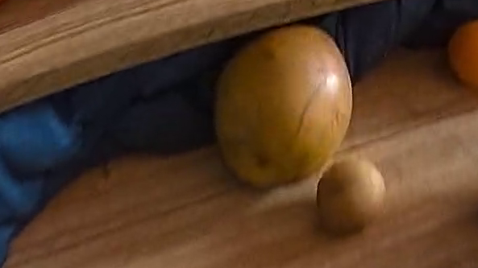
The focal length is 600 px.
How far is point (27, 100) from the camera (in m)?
0.195
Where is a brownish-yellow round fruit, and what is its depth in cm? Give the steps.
Location: (283, 107)
Edge pixels: (266, 33), (299, 179)
Apparent size = sqrt((299 - 266)^2 + (179 - 33)^2) = 150 px
Physical size: about 5.7 cm
Distance from the camera = focal length * physical size / apparent size = 600 * 5.7 / 150 = 22.8 cm
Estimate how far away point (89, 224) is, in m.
0.233
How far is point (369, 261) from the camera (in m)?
0.229
